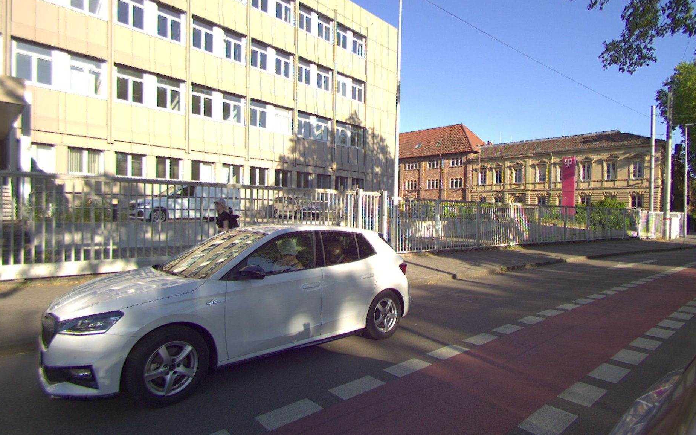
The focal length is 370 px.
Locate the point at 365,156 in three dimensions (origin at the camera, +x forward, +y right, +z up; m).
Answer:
(39.33, 1.86, 6.20)

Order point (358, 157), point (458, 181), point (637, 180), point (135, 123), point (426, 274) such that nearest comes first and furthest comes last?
point (426, 274), point (135, 123), point (358, 157), point (637, 180), point (458, 181)

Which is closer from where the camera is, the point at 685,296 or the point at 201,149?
the point at 685,296

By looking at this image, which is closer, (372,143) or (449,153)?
(372,143)

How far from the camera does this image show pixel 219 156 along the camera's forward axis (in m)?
27.9

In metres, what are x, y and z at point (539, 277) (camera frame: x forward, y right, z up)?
(9.49, 4.84, -1.46)

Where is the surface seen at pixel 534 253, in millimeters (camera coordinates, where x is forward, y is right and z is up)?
(14280, 7122, -1321)

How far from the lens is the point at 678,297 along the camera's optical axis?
7.03 metres

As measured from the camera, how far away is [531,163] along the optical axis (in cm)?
5444

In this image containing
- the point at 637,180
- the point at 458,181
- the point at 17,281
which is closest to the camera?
the point at 17,281

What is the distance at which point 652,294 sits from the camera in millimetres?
7278

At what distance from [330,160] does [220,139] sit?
11039 millimetres

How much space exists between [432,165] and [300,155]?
126 feet

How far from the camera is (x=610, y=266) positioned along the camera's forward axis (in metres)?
11.8

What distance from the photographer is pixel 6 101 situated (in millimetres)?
12243

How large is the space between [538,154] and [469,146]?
35.6 ft

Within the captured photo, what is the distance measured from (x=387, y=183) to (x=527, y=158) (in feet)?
84.7

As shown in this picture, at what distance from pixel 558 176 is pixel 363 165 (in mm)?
30659

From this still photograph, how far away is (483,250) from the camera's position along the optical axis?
568 inches

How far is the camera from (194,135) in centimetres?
2658

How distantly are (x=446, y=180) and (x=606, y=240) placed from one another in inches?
1721

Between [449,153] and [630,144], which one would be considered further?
[449,153]

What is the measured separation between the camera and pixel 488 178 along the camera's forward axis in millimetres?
59181
